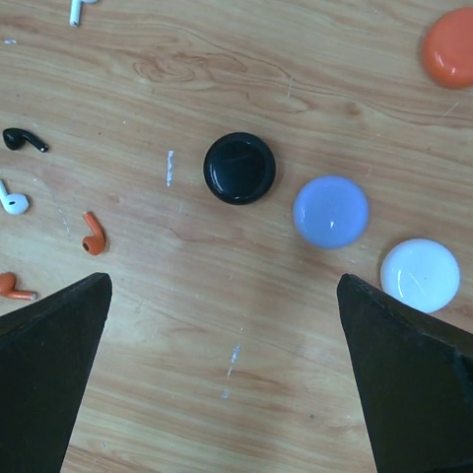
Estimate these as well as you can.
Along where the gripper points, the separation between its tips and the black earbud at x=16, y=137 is 15.3 cm.
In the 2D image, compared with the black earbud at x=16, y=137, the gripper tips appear lower.
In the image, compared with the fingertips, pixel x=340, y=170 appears higher.
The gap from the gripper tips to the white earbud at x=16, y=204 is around 20.9 cm.
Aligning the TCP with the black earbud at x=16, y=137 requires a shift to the left.
